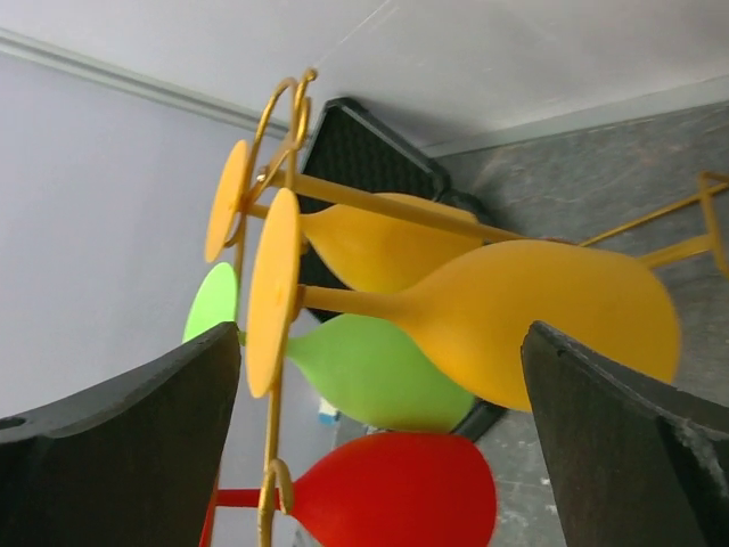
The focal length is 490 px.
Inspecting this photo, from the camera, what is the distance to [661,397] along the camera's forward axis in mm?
85

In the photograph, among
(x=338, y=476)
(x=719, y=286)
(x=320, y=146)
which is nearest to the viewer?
(x=338, y=476)

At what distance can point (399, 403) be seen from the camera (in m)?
0.296

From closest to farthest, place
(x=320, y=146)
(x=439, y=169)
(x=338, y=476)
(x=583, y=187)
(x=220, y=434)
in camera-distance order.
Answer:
(x=220, y=434)
(x=338, y=476)
(x=583, y=187)
(x=439, y=169)
(x=320, y=146)

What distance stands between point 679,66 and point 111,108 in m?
0.781

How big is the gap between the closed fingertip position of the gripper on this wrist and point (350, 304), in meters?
0.043

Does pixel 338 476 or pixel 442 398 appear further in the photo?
pixel 442 398

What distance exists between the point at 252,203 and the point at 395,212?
3.18 inches

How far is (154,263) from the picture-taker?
33.25 inches

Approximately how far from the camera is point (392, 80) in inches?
23.14

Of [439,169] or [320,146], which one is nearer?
[439,169]

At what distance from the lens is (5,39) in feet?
2.384

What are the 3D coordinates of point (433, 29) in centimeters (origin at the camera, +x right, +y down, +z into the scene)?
(6.3, -22.3, 44.5)

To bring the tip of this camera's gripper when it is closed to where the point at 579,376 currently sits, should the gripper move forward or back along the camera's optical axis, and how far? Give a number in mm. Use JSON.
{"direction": "back", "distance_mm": 46}

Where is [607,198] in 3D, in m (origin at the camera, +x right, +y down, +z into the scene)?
(0.232, -0.071, 0.458)

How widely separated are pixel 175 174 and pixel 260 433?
1.635 ft

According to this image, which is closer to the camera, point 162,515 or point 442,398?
point 162,515

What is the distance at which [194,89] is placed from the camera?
0.811m

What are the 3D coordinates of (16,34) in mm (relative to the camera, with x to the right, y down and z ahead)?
(-504, -346, 733)

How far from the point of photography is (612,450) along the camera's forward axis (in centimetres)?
8.9

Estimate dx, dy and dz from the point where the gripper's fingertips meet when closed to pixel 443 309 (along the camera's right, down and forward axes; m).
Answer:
(0.027, -0.003, 0.049)

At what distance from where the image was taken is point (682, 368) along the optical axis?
1.201 ft

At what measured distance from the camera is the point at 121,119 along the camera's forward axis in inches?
31.65

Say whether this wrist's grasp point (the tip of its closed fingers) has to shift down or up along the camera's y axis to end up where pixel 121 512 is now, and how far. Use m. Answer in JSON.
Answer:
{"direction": "down", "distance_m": 0.023}

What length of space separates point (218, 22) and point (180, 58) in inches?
6.91

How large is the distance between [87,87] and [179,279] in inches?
13.06

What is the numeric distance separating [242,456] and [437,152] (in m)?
0.661
